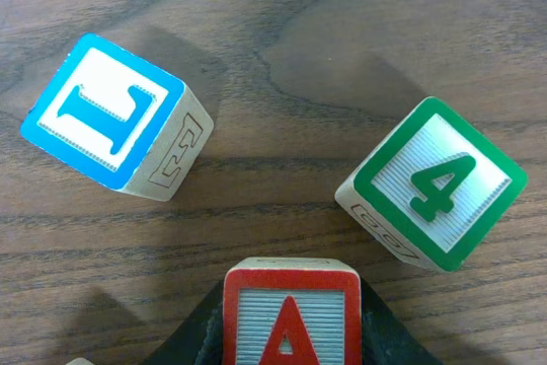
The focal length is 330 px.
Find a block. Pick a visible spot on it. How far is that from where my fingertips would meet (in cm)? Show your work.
Where the fingertips would meet: at (281, 299), depth ≈ 9.5 cm
Block: at (119, 121), depth ≈ 7.6 cm
Ahead = object depth − fingertip depth = 7.6 − 9.5 = -1.9 cm
Right of the fingertips ≈ -3.8 cm
Down from the fingertips ≈ -4.8 cm
Distance = √(ahead² + right² + down²) = √((-1.9)² + (-3.8)² + (-4.8)²) = 6.4 cm
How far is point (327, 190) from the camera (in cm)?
10.4
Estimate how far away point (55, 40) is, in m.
0.11
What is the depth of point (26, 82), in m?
0.11
